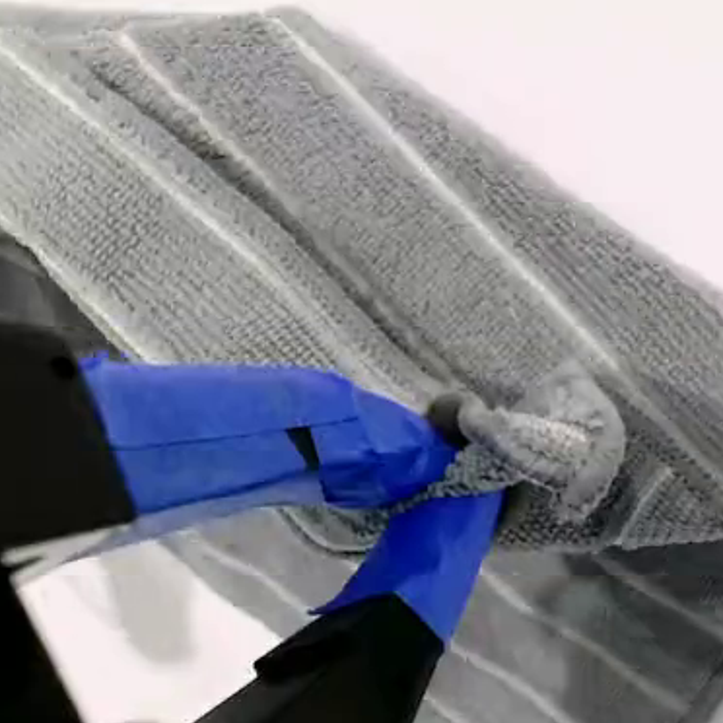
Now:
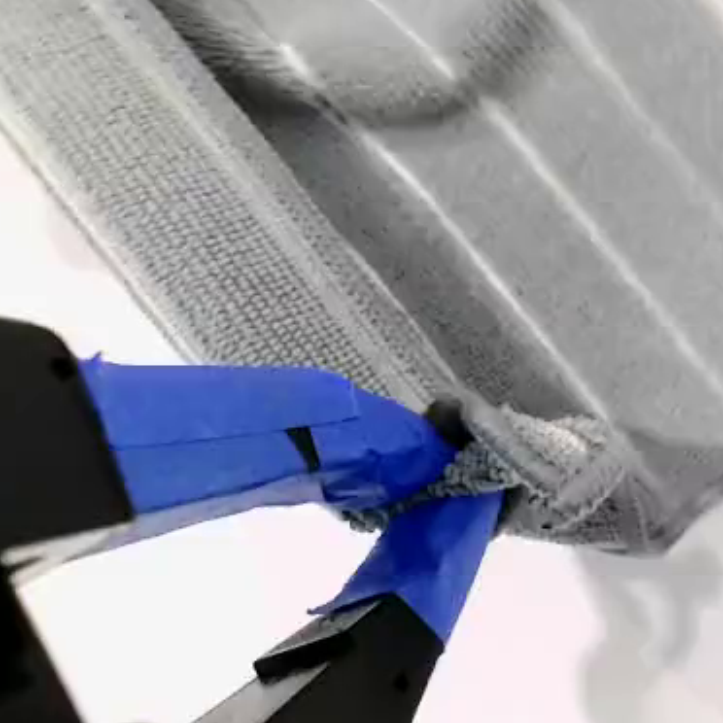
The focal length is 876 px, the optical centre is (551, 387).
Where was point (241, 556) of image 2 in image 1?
out of view
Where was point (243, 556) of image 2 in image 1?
out of view
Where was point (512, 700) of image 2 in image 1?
out of view
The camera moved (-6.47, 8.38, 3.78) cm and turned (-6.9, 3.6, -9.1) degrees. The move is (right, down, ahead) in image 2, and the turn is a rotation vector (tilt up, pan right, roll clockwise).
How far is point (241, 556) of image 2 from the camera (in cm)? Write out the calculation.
Match in image 1: out of view, so can't triangulate
Depth by eye ≈ 24.6 cm
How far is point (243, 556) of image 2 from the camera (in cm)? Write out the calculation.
Match in image 1: out of view, so can't triangulate
Depth by eye ≈ 24.6 cm
